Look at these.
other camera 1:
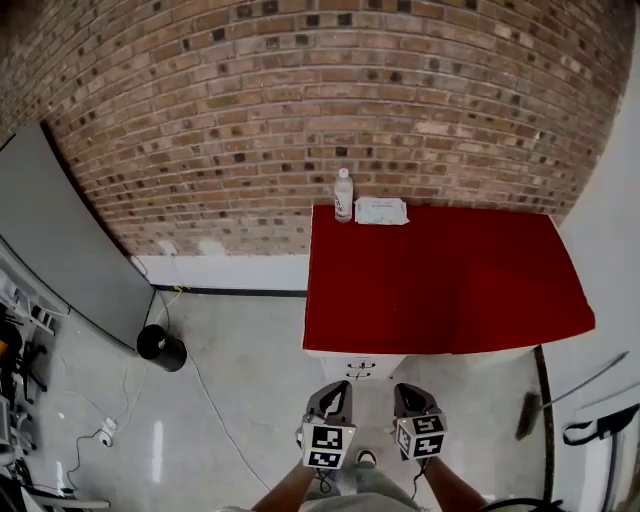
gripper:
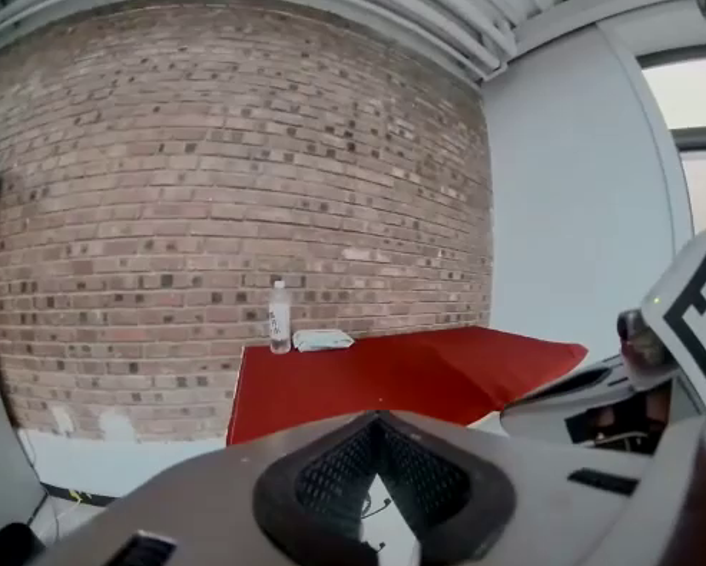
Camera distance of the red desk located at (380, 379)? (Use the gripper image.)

47.3 cm

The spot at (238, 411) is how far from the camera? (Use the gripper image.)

31.6 cm

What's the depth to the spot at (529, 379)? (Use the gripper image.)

41.4 cm

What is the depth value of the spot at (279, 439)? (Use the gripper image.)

7.4 cm

